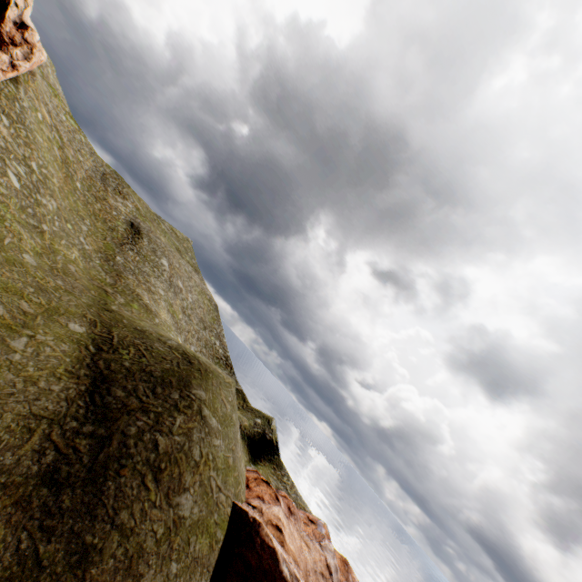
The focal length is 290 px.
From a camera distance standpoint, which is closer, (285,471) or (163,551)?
(163,551)

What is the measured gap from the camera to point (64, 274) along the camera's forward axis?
2552cm

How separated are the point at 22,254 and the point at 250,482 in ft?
88.4

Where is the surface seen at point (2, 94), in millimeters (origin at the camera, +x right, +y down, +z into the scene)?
(-27270, -18595, 27484)

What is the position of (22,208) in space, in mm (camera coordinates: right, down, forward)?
(-22812, -6986, 24703)

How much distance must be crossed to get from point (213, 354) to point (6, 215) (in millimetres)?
35272

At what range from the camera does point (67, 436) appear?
1548cm

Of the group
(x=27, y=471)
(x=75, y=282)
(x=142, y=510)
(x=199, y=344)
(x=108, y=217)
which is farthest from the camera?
(x=199, y=344)

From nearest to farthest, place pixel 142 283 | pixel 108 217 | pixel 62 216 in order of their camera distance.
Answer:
pixel 62 216 → pixel 142 283 → pixel 108 217

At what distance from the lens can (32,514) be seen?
12797mm

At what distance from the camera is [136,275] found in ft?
123

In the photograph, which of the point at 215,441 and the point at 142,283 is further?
the point at 142,283

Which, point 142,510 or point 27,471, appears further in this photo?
point 142,510

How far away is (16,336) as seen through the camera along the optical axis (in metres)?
17.5

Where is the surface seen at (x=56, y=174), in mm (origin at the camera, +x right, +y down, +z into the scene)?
(-26680, -13314, 33156)

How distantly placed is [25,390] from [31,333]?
430 centimetres

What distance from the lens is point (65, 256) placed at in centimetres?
2738

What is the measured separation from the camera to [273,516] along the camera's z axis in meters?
23.4

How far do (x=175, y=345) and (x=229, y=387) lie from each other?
20.8ft

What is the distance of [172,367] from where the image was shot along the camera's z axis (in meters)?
23.0

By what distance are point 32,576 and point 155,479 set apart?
5.89m

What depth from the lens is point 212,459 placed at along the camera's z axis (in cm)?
2098

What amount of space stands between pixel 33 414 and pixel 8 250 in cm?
1309
